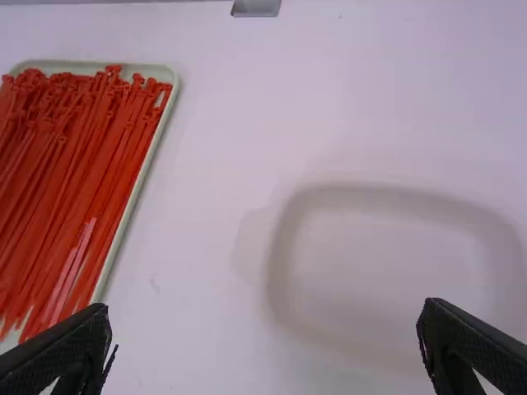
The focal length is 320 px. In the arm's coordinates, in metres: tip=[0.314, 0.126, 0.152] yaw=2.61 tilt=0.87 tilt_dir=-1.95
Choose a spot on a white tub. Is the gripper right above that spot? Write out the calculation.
White tub: at (379, 263)
Spot straight below the gripper: (308, 331)
Gap right in the picture ≈ 0.063 m
Gap up in the picture ≈ 0.053 m
Picture right, in the arm's axes = (cos(yaw), sin(yaw)) = (cos(2.61), sin(2.61)) = (-0.862, 0.507)
Picture up, in the arm's axes = (-sin(yaw), cos(yaw)) = (-0.507, -0.862)
Move = gap right × picture right + gap up × picture up = 0.063 × (-0.862, 0.507) + 0.053 × (-0.507, -0.862) = (-0.081, -0.014) m
Target = tip + move = (0.314, 0.126) + (-0.081, -0.014) = (0.233, 0.112) m
Distance to move = √((-0.081)² + (-0.014)²) = 0.082 m
Lined up (within 0.02 m)? 0.082 ≥ 0.02, so no
